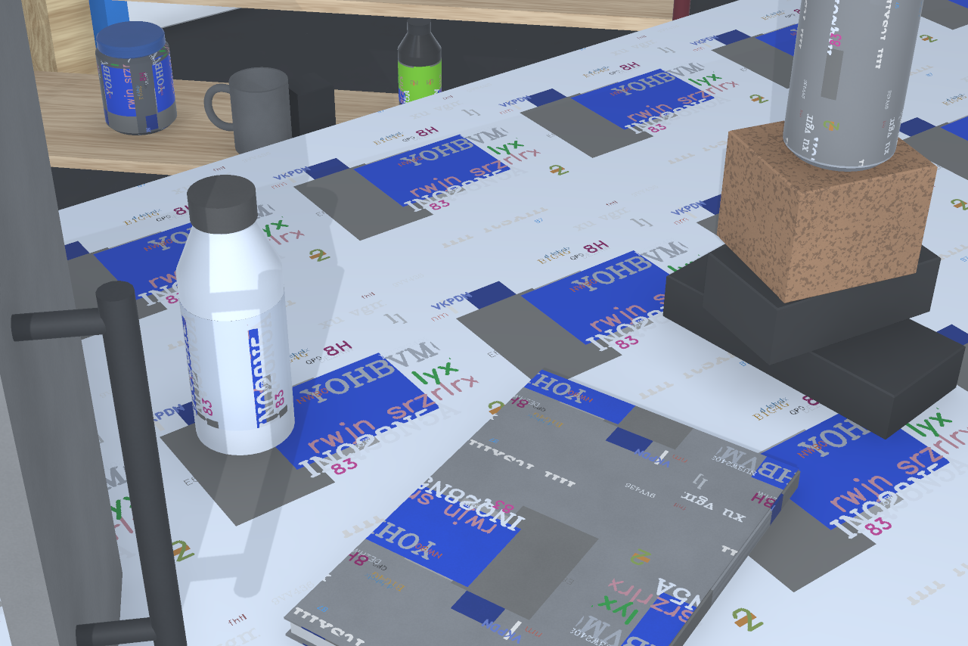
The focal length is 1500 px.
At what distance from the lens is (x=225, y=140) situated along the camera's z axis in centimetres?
185.3

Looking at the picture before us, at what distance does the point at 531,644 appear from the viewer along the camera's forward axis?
0.605m

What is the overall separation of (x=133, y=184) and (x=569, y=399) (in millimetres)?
1618

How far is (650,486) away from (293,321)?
23.0 centimetres

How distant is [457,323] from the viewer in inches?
31.87

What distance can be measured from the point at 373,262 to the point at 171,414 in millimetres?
168

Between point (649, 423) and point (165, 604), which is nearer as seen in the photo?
point (165, 604)

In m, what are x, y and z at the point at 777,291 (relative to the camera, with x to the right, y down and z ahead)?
(0.141, -0.015, 0.721)

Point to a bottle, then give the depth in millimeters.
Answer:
(234, 321), 674 millimeters

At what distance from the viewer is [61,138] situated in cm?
185.4

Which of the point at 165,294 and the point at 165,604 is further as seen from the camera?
the point at 165,294

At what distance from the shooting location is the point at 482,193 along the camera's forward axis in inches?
36.41

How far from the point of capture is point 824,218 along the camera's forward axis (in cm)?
69.7

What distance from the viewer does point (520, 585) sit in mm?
632

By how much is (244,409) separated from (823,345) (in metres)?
0.286

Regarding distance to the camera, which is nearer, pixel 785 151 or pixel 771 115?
pixel 785 151

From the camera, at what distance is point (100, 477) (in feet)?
1.974

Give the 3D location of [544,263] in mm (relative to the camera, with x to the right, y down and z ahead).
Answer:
(34, -34, 859)
